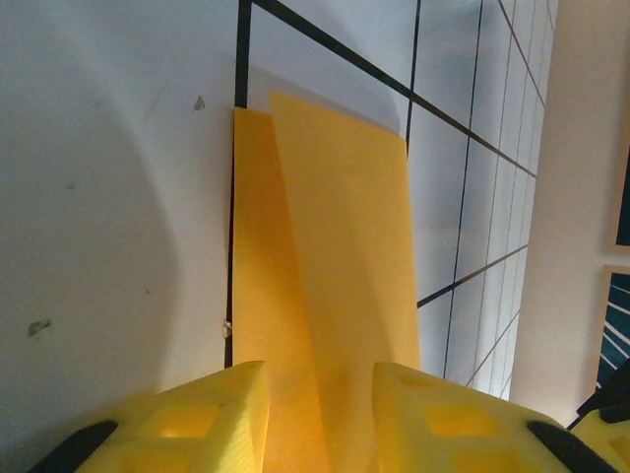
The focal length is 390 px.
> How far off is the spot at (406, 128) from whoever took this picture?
16.8 cm
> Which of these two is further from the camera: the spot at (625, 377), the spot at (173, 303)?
the spot at (625, 377)
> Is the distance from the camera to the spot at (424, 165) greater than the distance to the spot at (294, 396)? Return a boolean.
true
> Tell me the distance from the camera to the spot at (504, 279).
43.6 cm
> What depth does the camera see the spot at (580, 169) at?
59.0 cm
